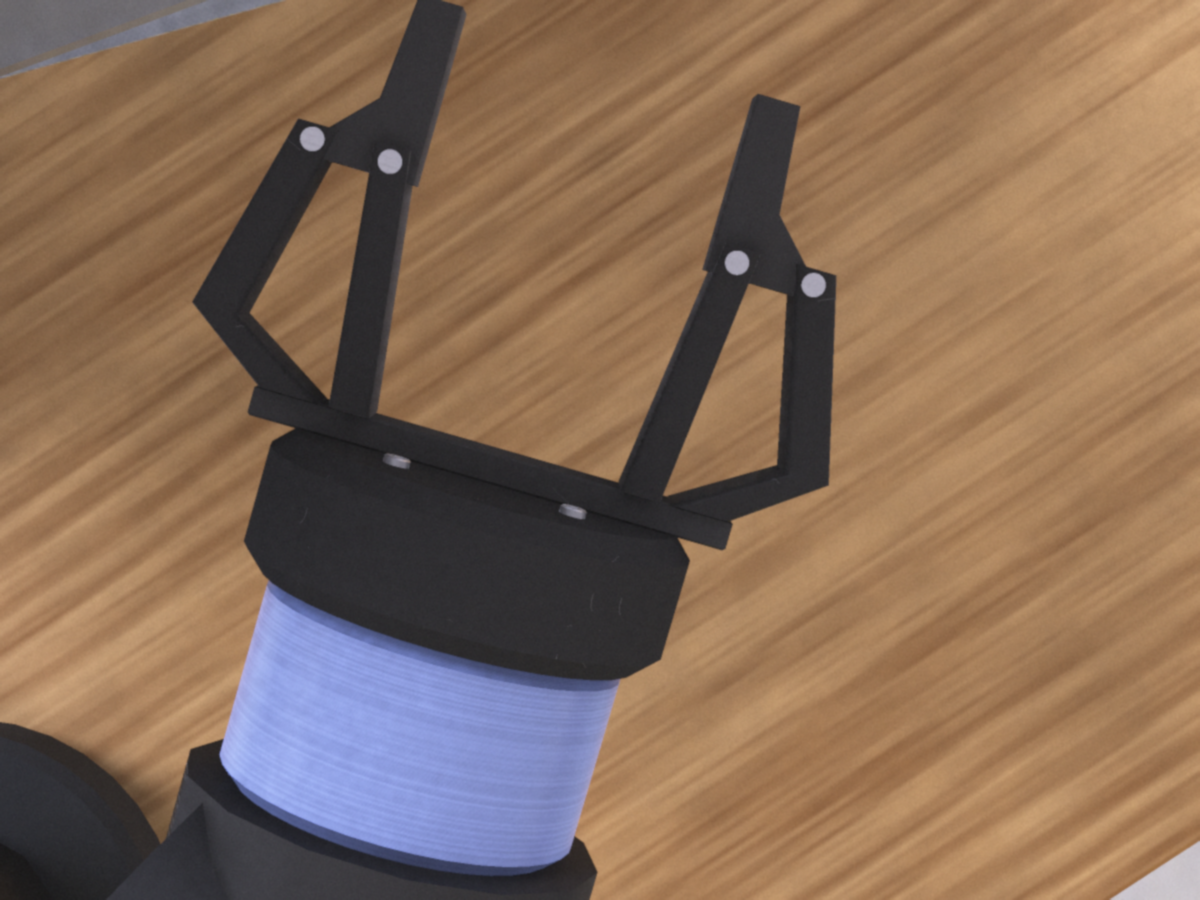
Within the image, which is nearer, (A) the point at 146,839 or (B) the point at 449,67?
(B) the point at 449,67

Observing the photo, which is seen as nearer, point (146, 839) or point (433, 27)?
point (433, 27)

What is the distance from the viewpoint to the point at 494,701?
0.39m

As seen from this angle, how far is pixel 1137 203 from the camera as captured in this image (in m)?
0.71

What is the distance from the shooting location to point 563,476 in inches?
16.16

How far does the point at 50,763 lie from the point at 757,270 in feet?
1.21

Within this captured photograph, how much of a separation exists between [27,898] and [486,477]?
321mm

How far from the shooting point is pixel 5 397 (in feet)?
2.35

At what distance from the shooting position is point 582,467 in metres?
0.71

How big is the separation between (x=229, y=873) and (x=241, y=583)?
0.33 m

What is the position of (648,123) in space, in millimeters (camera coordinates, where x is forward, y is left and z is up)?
(716, -16, 109)

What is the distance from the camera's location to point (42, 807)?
2.228 ft

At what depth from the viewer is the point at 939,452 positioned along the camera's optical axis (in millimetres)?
713

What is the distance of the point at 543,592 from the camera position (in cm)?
37.9

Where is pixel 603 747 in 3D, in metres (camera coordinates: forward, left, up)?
(0.712, -0.001, -0.099)

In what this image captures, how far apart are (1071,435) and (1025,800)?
0.399 feet

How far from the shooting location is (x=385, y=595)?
37.8 centimetres

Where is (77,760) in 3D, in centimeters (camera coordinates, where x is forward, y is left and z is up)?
(69.9, 17.0, -10.1)

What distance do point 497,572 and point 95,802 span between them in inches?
13.71

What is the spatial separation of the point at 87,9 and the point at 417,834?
0.41m
